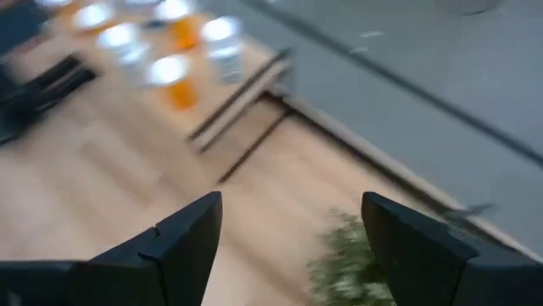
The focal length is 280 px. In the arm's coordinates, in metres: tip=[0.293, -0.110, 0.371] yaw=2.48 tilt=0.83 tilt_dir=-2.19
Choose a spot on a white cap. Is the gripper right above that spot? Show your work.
White cap: at (168, 70)
Where the gripper would land: (286, 272)
Gap right in the picture ≈ -0.149 m
Gap up in the picture ≈ 0.225 m
Picture right, in the arm's axes = (cos(yaw), sin(yaw)) = (cos(2.48), sin(2.48)) = (-0.789, 0.614)
Picture up, in the arm's axes = (-sin(yaw), cos(yaw)) = (-0.614, -0.789)
Move = gap right × picture right + gap up × picture up = -0.149 × (-0.789, 0.614) + 0.225 × (-0.614, -0.789) = (-0.021, -0.269) m
Target = tip + move = (0.293, -0.110) + (-0.021, -0.269) = (0.272, -0.379) m
Distance to move = √((-0.021)² + (-0.269)²) = 0.270 m
Lined up (within 0.02 m)? 0.270 ≥ 0.02, so no
